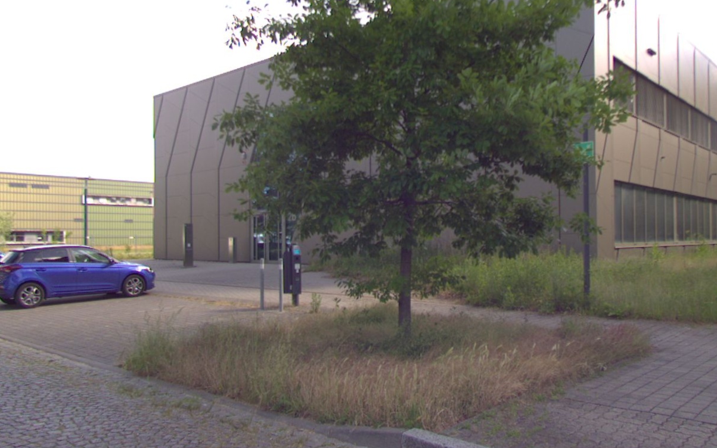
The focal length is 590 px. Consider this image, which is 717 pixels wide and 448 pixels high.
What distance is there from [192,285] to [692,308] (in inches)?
599

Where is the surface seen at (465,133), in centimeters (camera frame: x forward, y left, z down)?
(633, -115, -94)

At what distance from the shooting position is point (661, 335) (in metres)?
8.29

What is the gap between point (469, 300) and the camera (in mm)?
13243

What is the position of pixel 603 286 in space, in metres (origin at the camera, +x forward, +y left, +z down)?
(12.67, -5.27, 1.30)

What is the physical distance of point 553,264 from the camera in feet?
47.4

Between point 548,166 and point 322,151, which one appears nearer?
point 548,166

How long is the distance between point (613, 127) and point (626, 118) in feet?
0.44

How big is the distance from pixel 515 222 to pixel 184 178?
29.2m

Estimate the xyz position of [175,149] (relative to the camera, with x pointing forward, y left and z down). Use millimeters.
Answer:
(35040, 10651, -4256)

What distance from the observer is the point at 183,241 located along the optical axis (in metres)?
34.4

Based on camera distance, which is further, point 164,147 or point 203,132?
point 164,147

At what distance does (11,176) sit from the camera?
263 ft

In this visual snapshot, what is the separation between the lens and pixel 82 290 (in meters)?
15.5

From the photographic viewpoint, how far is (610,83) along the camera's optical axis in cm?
696

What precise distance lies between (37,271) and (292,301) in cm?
634

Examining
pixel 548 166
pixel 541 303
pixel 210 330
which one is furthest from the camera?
pixel 541 303

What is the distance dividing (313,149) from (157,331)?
5.28m

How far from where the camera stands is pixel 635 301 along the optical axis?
10.8m

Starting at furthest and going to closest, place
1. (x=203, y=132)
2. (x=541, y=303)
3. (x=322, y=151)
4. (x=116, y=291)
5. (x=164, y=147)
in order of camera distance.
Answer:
(x=164, y=147), (x=203, y=132), (x=116, y=291), (x=541, y=303), (x=322, y=151)

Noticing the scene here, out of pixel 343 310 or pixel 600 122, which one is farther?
pixel 343 310

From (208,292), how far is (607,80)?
43.4 feet

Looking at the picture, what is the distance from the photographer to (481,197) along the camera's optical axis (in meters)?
7.39
